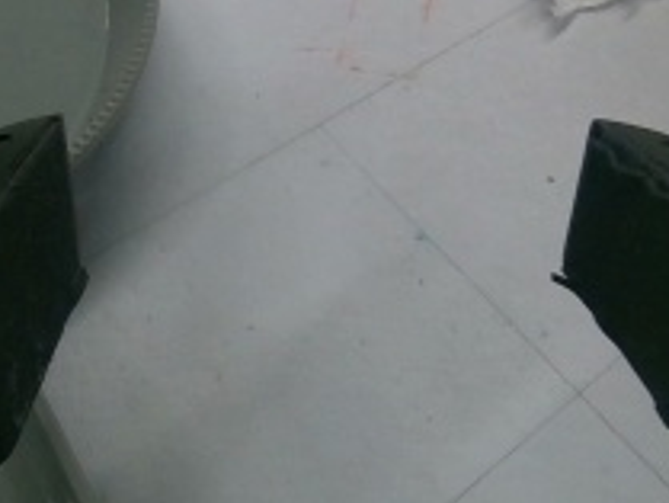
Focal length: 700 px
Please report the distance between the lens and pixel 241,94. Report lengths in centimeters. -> 19.3 centimeters
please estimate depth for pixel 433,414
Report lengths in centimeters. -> 15.3 centimeters
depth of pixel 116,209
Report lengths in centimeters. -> 17.3 centimeters
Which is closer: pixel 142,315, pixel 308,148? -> Pixel 142,315
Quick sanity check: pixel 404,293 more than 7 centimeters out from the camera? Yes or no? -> Yes
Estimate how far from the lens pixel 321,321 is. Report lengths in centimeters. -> 16.2 centimeters
